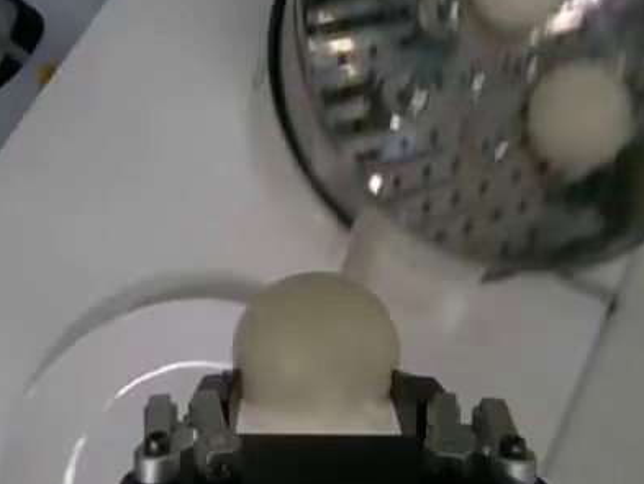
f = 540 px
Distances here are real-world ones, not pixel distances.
straight-line distance the point at (469, 17) to the point at (36, 77) - 79.2 centimeters
front-most of the point at (156, 207), the point at (605, 73) - the point at (605, 73)
est. distance the point at (156, 207) to the point at (199, 38) - 16.3 centimeters
farthest of the point at (36, 77) and the point at (448, 196) - the point at (36, 77)
the point at (92, 43) z distance from camera - 46.9 centimeters
the point at (199, 38) depth estimate - 49.5 centimeters
distance from camera to the point at (469, 17) - 41.0 centimeters
